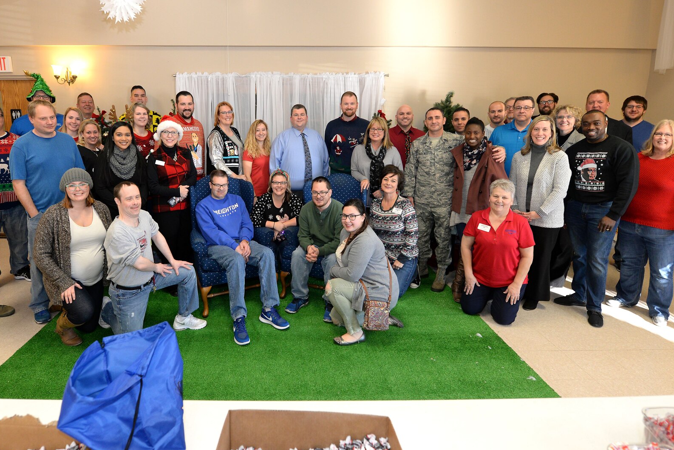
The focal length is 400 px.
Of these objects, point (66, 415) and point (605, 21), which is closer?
point (66, 415)

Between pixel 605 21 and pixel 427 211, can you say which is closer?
pixel 427 211

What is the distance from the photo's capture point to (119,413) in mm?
1125

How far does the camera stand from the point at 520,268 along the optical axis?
3.19m

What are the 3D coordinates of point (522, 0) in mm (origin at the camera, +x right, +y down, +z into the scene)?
(2306, -2822, 5153)

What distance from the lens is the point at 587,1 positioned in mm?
5210

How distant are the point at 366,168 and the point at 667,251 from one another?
244cm

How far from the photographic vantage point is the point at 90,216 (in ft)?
8.54

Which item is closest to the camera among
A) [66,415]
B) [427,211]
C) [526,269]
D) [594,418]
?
[66,415]

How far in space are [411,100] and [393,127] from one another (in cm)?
109

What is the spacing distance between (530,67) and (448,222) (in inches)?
120

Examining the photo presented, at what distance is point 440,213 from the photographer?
3.79m

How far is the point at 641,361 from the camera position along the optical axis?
2.91 meters

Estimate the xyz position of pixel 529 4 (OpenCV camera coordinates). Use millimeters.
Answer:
(2399, -2778, 5178)

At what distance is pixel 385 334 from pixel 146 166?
7.66 ft

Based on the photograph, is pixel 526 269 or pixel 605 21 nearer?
pixel 526 269

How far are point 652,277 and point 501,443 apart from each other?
2725mm

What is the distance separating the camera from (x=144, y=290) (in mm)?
2584

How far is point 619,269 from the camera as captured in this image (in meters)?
3.86

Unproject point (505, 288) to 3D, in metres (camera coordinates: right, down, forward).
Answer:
(1.28, 0.48, 3.27)

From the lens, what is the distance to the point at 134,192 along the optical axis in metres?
2.42

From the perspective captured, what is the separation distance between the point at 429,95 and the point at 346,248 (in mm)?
3450

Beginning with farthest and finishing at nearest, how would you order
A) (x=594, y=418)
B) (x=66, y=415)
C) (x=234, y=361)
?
1. (x=234, y=361)
2. (x=594, y=418)
3. (x=66, y=415)
